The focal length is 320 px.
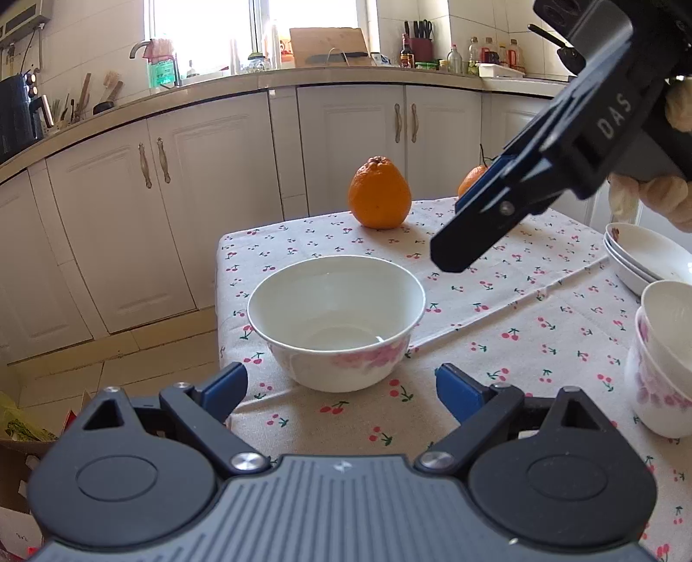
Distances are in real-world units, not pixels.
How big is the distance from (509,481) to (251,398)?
18.0 centimetres

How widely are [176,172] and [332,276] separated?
843 millimetres

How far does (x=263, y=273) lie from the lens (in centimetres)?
33.8

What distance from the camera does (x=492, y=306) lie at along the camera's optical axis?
266 millimetres

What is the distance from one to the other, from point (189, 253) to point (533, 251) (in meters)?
0.971

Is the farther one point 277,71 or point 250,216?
point 250,216

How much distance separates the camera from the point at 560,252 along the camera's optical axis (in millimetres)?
353

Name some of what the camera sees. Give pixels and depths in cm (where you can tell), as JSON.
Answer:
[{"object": "tabletop", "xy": [497, 311], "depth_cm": 25.5}, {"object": "stacked bowls", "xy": [663, 363]}, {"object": "lone bowl", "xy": [337, 322], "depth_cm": 25.1}]

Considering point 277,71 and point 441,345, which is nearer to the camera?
point 441,345

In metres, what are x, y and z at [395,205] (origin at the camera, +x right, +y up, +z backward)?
(0.066, 0.106, -0.391)

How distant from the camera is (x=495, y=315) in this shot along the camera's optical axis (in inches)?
9.99

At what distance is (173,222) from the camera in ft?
2.959

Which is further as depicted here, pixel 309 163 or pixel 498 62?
pixel 498 62

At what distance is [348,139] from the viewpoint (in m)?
0.985

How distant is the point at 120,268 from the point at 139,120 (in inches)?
19.07

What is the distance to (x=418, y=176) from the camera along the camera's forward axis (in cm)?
114.7

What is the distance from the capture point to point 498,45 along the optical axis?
1.123 m

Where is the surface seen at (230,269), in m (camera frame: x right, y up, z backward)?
(-0.128, 0.024, -0.350)
